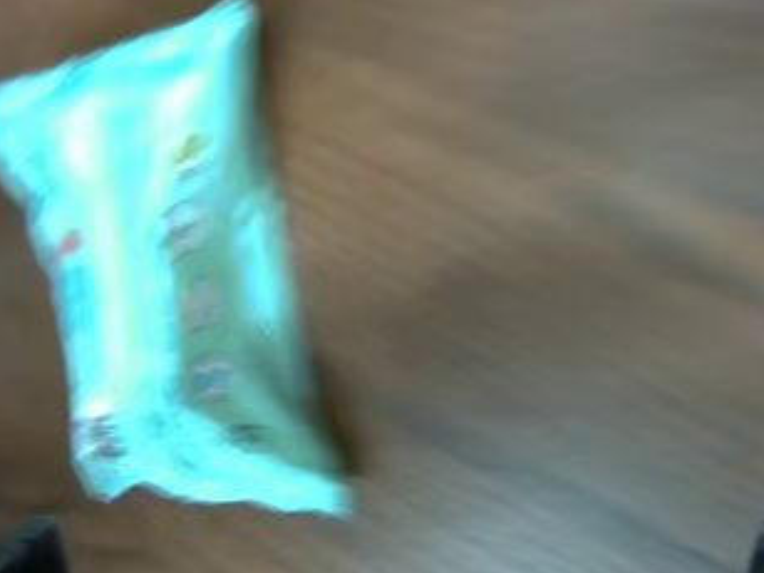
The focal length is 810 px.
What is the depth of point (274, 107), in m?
0.21
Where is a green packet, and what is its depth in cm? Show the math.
Location: (117, 137)
Endpoints: (108, 51), (194, 499)
Span in the image = √((194 − 108)² + (499 − 51)²) = 456 px
Actual span ≈ 11.4 cm
Depth = focal length × actual span ÷ span in the image = 810 × 11.4 ÷ 456 = 20.2 cm
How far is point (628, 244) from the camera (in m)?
0.18
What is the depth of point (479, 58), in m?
0.18
